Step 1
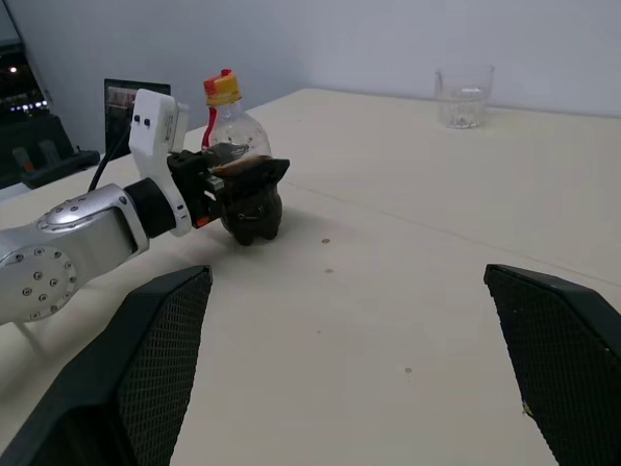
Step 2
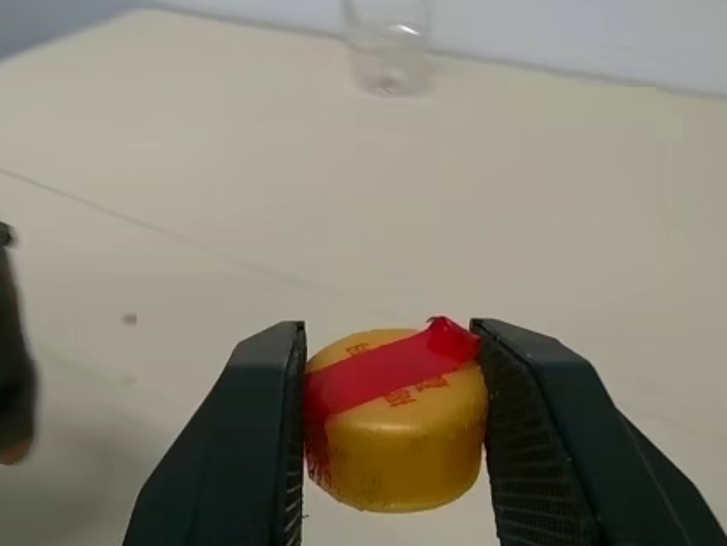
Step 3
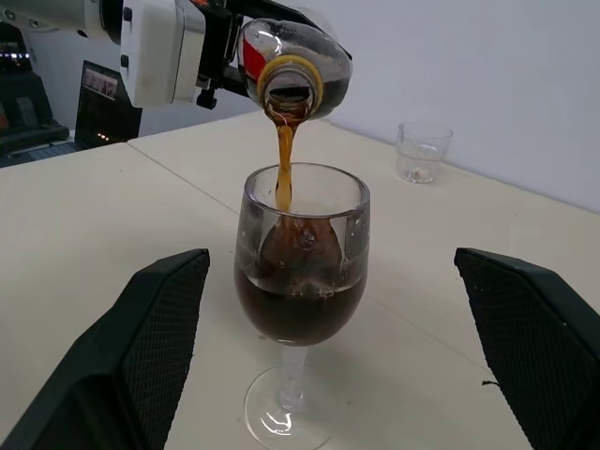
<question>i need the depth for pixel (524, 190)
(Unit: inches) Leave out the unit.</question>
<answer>23.5</answer>
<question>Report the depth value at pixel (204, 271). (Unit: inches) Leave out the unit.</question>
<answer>4.0</answer>
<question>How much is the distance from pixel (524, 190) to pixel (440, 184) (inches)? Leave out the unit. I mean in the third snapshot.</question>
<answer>5.2</answer>
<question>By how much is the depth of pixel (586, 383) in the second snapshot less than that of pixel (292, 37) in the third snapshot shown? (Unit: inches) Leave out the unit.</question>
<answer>2.8</answer>
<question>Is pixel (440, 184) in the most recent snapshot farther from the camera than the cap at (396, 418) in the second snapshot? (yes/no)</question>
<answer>Yes</answer>
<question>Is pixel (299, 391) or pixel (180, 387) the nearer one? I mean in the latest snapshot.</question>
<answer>pixel (180, 387)</answer>
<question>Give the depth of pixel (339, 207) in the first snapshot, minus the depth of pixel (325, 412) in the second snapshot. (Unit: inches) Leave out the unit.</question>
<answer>15.2</answer>
